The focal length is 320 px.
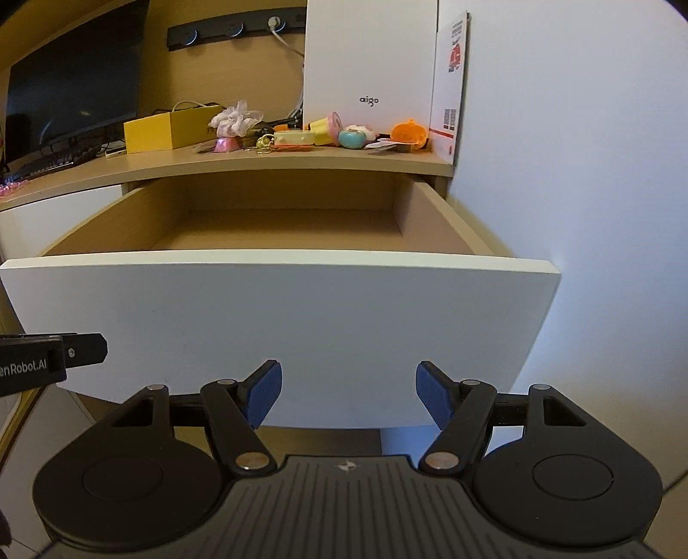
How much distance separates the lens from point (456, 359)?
0.216 m

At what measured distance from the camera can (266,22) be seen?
0.645m

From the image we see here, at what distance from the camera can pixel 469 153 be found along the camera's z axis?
13.00 inches

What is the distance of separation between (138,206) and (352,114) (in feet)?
1.166

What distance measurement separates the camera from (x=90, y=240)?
0.279m

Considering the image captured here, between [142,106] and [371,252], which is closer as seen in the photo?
[371,252]

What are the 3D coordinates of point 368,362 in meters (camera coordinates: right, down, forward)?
(0.014, 0.049, 0.215)

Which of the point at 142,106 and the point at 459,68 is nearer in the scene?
the point at 459,68

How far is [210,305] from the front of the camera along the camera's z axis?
19.0 cm

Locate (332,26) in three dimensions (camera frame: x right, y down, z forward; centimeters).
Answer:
(-2.4, -41.3, 37.9)

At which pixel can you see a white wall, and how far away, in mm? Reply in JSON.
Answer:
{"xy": [581, 172], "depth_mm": 153}

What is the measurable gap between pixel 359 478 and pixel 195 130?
0.704 meters

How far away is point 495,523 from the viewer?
38 millimetres

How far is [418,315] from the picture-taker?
0.194 metres

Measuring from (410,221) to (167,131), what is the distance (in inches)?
19.45

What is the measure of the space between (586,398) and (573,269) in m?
0.082

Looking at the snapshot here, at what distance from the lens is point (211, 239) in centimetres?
45.0

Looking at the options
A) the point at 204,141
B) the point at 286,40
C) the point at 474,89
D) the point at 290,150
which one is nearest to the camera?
the point at 474,89

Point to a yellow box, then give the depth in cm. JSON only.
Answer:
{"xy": [168, 129], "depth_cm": 50.0}
